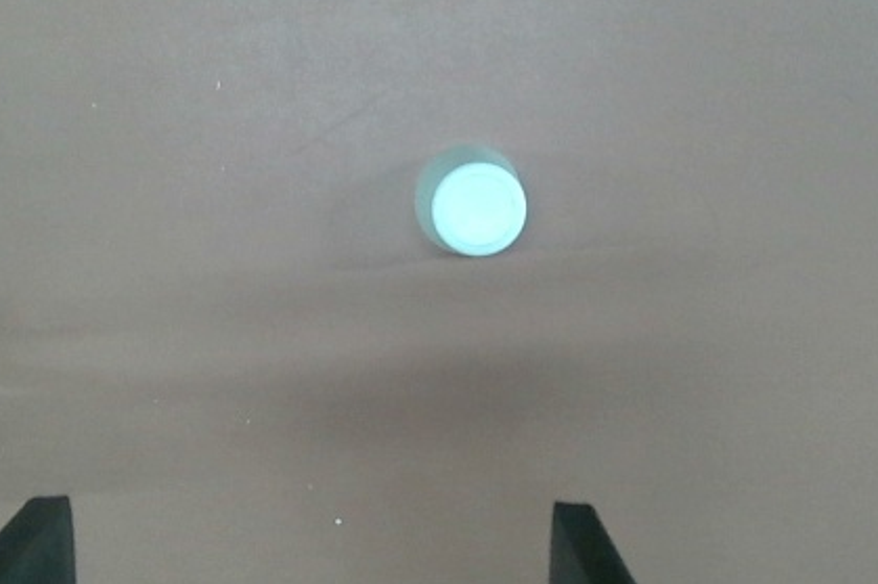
I need to point straight at the light blue cup located at [468, 191]. How much left/right, how much up/down? No need to be exact.
=> right: 0.07 m, up: 0.04 m
